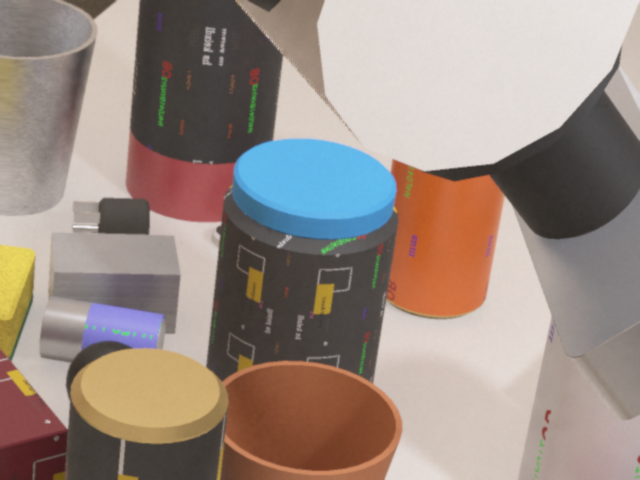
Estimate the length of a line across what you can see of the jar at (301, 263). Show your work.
Actual size ~ 8.7 cm
Edges: (218, 255), (390, 273)
Size in the image = sqrt((390 - 218)**2 + (273 - 255)**2) = 173 px
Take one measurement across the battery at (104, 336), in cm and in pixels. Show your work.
Actual size ~ 6.4 cm
Edges: (41, 326), (162, 346)
Size in the image = sqrt((162 - 41)**2 + (346 - 326)**2) = 123 px
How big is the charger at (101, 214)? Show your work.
Actual size ~ 4.3 cm
Edges: (74, 214), (149, 216)
Size in the image = sqrt((149 - 74)**2 + (216 - 214)**2) = 75 px
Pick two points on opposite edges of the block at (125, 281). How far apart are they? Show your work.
Actual size ~ 6.9 cm
Edges: (49, 277), (179, 285)
Size in the image = sqrt((179 - 49)**2 + (285 - 277)**2) = 130 px
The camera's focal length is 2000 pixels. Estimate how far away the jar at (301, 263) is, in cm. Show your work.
Distance = focal length * actual size / size in the image = 2000 * 8.7 / 173 = 100.6 cm
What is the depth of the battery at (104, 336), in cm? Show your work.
Distance = focal length * actual size / size in the image = 2000 * 6.4 / 123 = 104.1 cm
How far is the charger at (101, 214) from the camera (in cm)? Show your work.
Distance = focal length * actual size / size in the image = 2000 * 4.3 / 75 = 114.7 cm
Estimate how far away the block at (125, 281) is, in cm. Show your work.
Distance = focal length * actual size / size in the image = 2000 * 6.9 / 130 = 106.2 cm
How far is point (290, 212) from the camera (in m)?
0.965
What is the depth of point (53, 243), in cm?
109.0
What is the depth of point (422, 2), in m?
0.576
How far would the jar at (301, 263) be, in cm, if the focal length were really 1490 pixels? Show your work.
Distance = focal length * actual size / size in the image = 1490 * 8.7 / 173 = 74.9 cm
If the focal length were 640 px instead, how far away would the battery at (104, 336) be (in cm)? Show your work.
Distance = focal length * actual size / size in the image = 640 * 6.4 / 123 = 33.3 cm
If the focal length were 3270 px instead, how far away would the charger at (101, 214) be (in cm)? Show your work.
Distance = focal length * actual size / size in the image = 3270 * 4.3 / 75 = 187.5 cm
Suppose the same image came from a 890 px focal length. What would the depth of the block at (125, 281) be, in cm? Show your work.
Distance = focal length * actual size / size in the image = 890 * 6.9 / 130 = 47.2 cm
